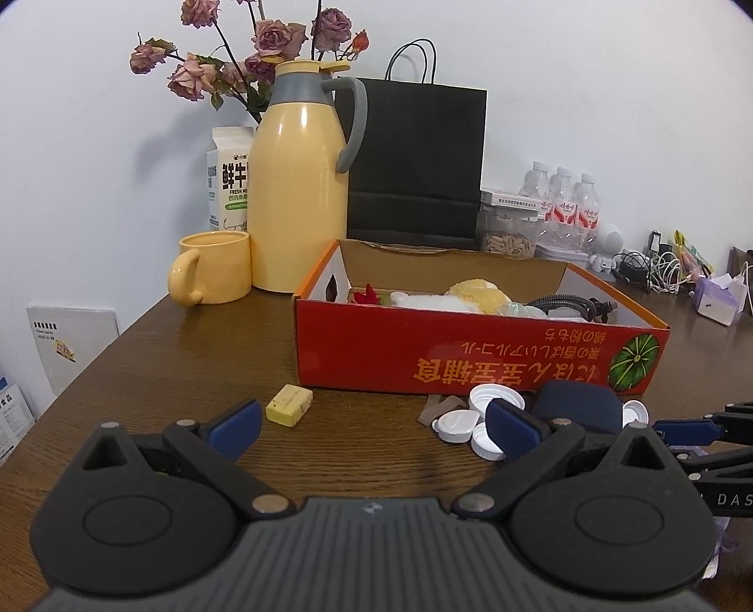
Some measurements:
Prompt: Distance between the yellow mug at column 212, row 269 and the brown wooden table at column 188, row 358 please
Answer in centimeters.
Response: My estimate is 13.9 centimeters.

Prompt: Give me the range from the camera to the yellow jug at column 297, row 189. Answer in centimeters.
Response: 40.5 centimeters or so.

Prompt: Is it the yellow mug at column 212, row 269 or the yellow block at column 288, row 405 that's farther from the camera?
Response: The yellow mug is further away.

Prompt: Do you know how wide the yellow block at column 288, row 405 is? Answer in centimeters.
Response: Probably around 2.5 centimeters.

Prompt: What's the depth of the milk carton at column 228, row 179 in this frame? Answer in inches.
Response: 18.3 inches.

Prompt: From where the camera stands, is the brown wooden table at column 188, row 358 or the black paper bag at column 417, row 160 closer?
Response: The closer one is the brown wooden table.

